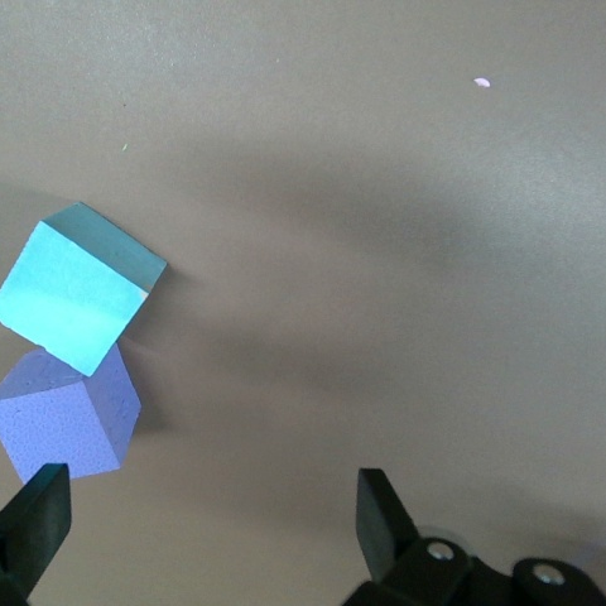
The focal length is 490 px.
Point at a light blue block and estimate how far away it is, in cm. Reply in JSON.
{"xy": [82, 277], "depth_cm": 23.9}
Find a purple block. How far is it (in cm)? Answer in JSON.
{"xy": [52, 413], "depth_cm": 26.4}
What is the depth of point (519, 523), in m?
0.371
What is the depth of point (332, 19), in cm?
24.9
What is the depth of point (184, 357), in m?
0.319
